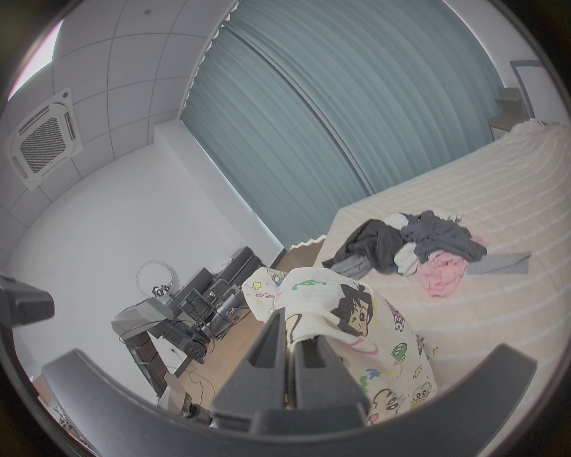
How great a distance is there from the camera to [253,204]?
2315 mm

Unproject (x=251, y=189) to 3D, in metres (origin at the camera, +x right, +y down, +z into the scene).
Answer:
(-0.488, -0.556, 2.159)

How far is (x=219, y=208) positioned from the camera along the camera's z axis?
81.26 inches

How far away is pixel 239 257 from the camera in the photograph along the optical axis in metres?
2.09

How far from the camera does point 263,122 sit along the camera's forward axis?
4.772 ft

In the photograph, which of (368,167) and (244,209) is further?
(244,209)

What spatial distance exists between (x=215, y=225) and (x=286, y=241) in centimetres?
115.7

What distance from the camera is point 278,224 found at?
2.33 metres

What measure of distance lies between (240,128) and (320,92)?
102.7 cm

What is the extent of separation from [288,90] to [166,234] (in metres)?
2.25

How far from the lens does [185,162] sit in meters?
1.88

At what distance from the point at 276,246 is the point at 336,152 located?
65.69 inches

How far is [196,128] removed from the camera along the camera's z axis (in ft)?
6.28

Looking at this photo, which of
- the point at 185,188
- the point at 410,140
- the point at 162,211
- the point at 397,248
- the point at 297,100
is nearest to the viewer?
the point at 397,248

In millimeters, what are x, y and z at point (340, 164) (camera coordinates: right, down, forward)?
(531, -618, 1373)

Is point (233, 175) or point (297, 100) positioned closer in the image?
point (297, 100)

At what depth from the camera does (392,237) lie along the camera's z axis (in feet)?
1.56

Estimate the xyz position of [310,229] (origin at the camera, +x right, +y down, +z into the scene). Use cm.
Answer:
(33.8, 1.3, 209.0)

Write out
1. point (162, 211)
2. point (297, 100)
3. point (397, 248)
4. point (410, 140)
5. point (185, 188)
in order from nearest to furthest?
point (397, 248)
point (410, 140)
point (297, 100)
point (162, 211)
point (185, 188)

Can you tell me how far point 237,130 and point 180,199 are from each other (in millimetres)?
1317

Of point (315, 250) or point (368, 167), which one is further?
point (315, 250)

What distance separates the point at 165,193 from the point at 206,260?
1.19m

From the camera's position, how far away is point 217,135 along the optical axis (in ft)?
6.02
